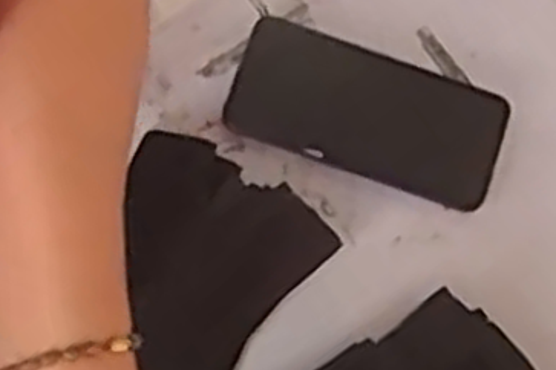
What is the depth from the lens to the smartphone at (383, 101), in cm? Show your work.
Edge pixels: (237, 68), (498, 159)
Actual size across the view: about 17.0 cm
Size in the image = sqrt((498 - 237)^2 + (159 - 68)^2) = 276 px
Focal length: about 1070 px
Depth = focal length * actual size / size in the image = 1070 * 17.0 / 276 = 65.9 cm
